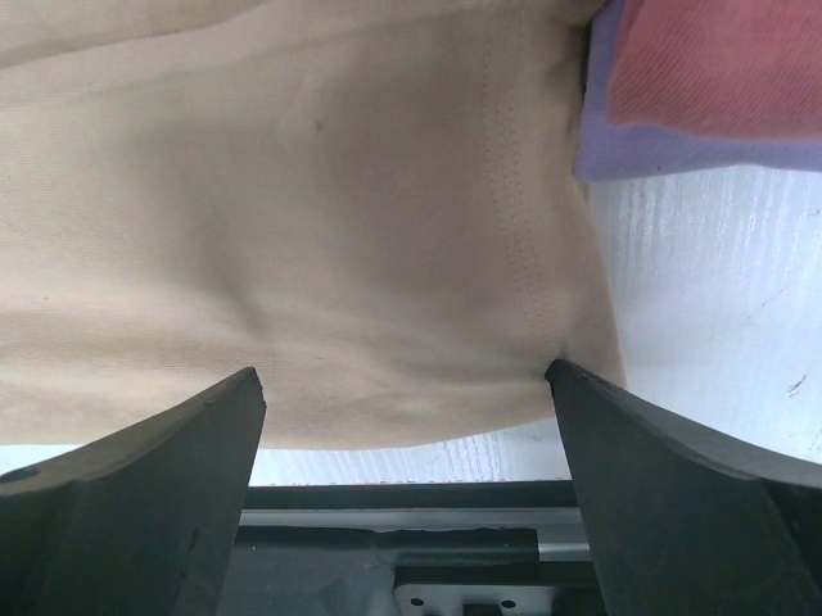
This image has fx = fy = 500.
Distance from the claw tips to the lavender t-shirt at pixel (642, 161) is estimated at 8.4 cm.
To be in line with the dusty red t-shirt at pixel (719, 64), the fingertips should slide 4.3 cm to the right.
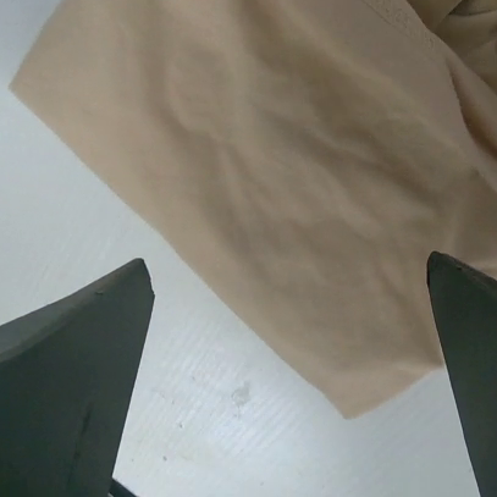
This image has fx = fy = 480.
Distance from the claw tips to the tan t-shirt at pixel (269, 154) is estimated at 9.9 cm.
